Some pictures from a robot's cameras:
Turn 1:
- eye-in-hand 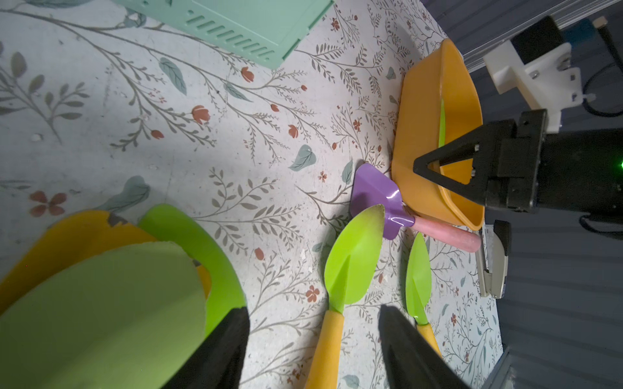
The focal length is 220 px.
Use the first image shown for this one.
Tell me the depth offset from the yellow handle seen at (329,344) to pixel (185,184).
-3.6 centimeters
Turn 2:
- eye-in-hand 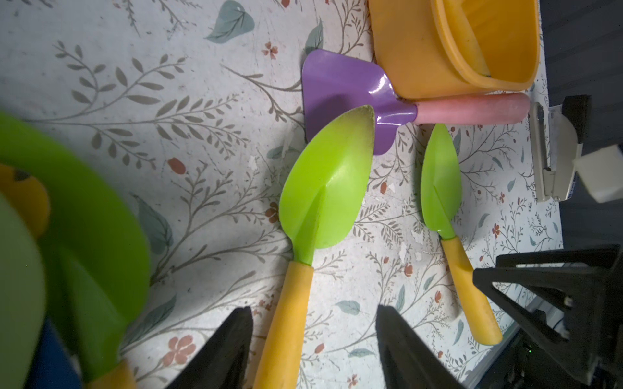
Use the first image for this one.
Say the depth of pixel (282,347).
16.6 centimeters
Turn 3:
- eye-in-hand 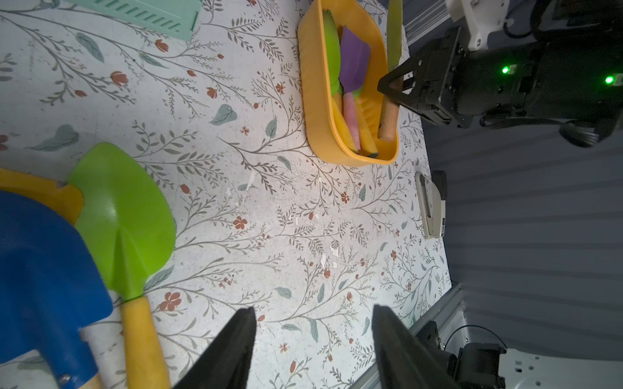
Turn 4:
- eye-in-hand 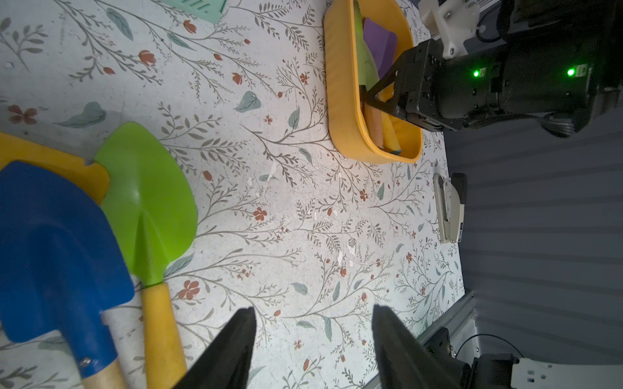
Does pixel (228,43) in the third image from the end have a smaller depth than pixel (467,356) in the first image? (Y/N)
Y
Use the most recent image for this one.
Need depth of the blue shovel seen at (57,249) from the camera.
13.0 centimeters
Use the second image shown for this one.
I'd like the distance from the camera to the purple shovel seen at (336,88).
16.7 centimeters
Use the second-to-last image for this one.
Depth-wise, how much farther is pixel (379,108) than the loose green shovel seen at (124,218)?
21.6 centimeters
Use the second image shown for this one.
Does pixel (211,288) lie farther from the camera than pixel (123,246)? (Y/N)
Y
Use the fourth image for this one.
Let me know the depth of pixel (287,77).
27.3 centimeters
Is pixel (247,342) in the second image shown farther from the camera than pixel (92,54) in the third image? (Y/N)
N
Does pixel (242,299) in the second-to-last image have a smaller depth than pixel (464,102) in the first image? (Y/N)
Y
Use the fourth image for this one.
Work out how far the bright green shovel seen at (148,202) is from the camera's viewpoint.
16.4 centimeters
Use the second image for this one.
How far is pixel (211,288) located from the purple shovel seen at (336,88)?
15.4 centimeters
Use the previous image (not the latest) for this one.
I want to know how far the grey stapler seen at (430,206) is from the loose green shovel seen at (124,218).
54.9 centimeters
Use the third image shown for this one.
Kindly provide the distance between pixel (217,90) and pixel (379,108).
27.0 centimeters
